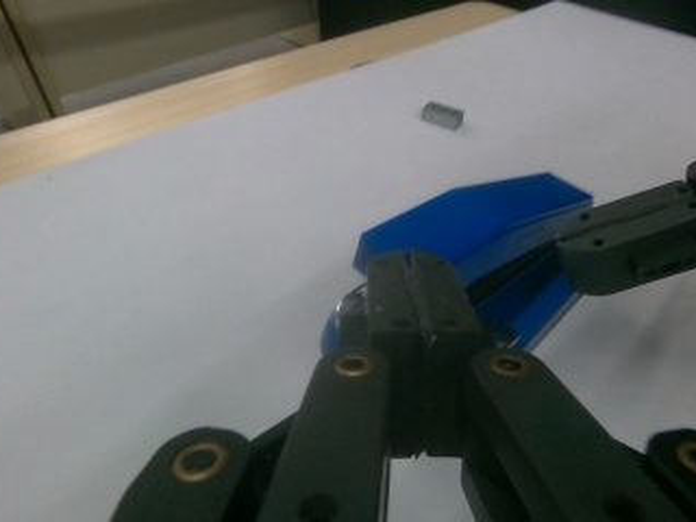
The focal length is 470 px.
(1) Find the distance between the small grey block at (442,114) and the camera. (Unit: inches)
Solution: About 11.4 inches from the camera.
(2) Say the depth of the point at (364,38). (Unit: inches)
Solution: 18.0 inches, roughly.
(3) 10 inches: is the point at (118,488) farther than that from the camera? Write 1 for yes and 0 for no.
Solution: 0
(4) Which one is deeper in the image, the point at (18,175) or the point at (664,101)?
Solution: It would be the point at (664,101).
(5) Which is the far one, the point at (185,57) or the point at (540,286)?
Solution: That's the point at (185,57).
(6) How far off is the point at (185,57) from the small grey block at (442,114) (inches)?
Solution: approx 51.5 inches
(7) Can you measure the point at (364,38) to the point at (18,175) (inches)?
Solution: Around 12.7 inches, point to point.
(8) what depth is the point at (627,168) at
(Unit: inches)
Solution: I'd say 10.4 inches.
